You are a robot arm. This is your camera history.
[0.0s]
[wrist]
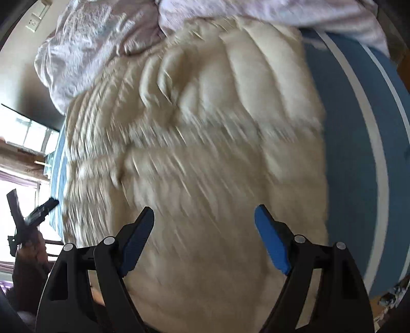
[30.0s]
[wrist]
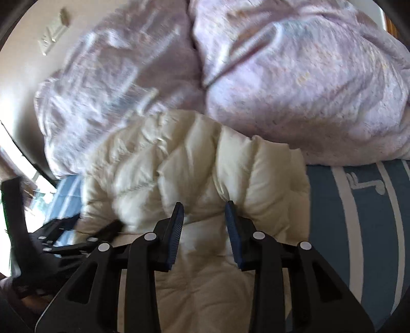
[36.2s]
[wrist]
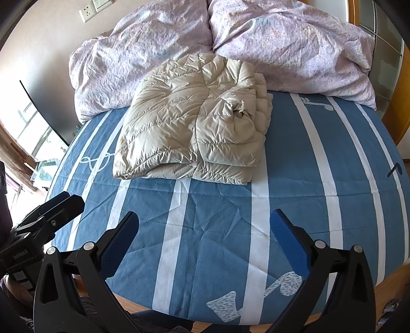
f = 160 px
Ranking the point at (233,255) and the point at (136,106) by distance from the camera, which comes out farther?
The point at (136,106)

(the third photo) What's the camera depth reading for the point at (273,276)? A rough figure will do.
16 cm

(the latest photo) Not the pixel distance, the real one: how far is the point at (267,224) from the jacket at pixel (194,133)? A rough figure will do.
17 cm

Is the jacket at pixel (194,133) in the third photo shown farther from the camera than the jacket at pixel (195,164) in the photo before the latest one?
Yes

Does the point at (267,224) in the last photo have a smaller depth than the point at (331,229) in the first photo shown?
No

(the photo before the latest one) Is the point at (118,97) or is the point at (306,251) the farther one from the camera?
The point at (118,97)

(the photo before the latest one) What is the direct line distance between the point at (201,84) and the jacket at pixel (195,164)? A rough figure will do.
20 cm

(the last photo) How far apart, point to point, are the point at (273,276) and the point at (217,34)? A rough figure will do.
55 cm

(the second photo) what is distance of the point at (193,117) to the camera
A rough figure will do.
14 cm

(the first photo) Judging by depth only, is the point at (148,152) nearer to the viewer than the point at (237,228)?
No

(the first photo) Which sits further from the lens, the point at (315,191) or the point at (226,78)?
The point at (226,78)

